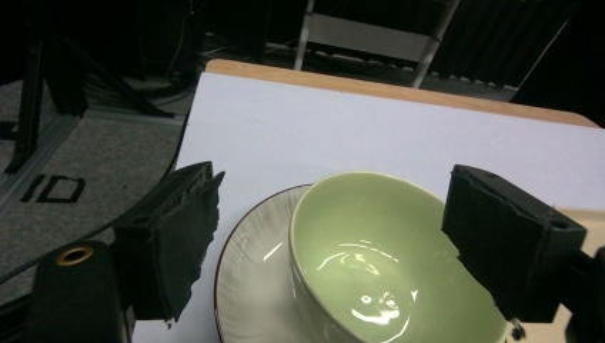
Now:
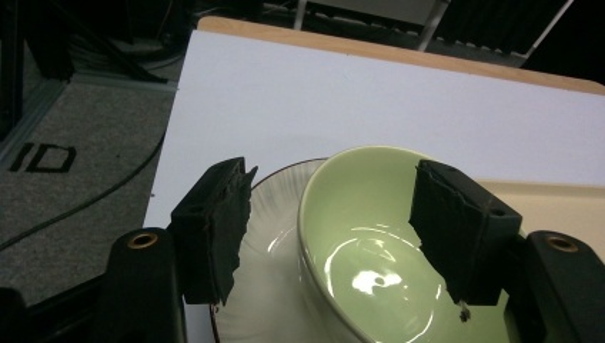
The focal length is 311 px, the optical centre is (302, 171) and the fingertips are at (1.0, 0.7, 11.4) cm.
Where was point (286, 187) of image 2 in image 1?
[282, 209]
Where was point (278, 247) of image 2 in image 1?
[274, 261]
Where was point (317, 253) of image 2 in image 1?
[307, 265]
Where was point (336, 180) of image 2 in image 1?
[326, 200]
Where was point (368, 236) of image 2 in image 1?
[355, 251]
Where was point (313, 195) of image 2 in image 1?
[303, 212]
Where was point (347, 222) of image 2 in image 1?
[335, 238]
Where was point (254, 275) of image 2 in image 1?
[252, 285]
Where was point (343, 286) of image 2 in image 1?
[331, 296]
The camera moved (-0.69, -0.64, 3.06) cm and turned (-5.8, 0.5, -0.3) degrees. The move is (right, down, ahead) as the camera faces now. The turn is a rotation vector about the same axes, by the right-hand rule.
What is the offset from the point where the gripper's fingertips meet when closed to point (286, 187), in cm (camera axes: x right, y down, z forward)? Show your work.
Same point in image 1: (282, 209)
Lens distortion: small
With the camera's turn undone = (282, 209) rotated by (5.8, -0.5, 0.3) degrees = (279, 177)
Parallax in y = 177 − 187 = -10 px
Pixels from centre = 177 − 171 = 6 px
Depth = (focal length × move down − pixels from centre × move ahead) / parallax = (311 × (-0.64) − 6 × 3.06) / (-10) = (-199.04 − 18.36) / (-10) = -217.4 / (-10) = 21.7 cm
Right of the camera = (x − centre x) × depth / focal length = (286 − 302) × 21.7 / 311 = -1.1 cm
Down from the camera = (y − centre y) × depth / focal length = (187 − 171) × 21.7 / 311 = 1.1 cm
From the fingertips = (right, down, depth) − fingertips = (-1.1, 1.1, 21.7) − (1.0, 0.7, 11.4) = (-2.1, 0.4, 10.3) cm
Between the fingers? no
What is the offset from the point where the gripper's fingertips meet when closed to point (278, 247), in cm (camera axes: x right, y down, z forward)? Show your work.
Same point in image 1: (274, 261)
Lens distortion: small
With the camera's turn undone = (274, 261) rotated by (5.8, -0.5, 0.3) degrees = (272, 228)
Parallax in y = 228 − 247 = -19 px
Pixels from centre = 228 − 171 = 57 px
Depth = (focal length × move down − pixels from centre × move ahead) / parallax = (311 × (-0.64) − 57 × 3.06) / (-19) = (-199.04 − 174.42) / (-19) = -373.46 / (-19) = 19.7 cm
Right of the camera = (x − centre x) × depth / focal length = (278 − 302) × 19.7 / 311 = -1.5 cm
Down from the camera = (y − centre y) × depth / focal length = (247 − 171) × 19.7 / 311 = 4.8 cm
From the fingertips = (right, down, depth) − fingertips = (-1.5, 4.8, 19.7) − (1.0, 0.7, 11.4) = (-2.5, 4.1, 8.3) cm
Between the fingers? no
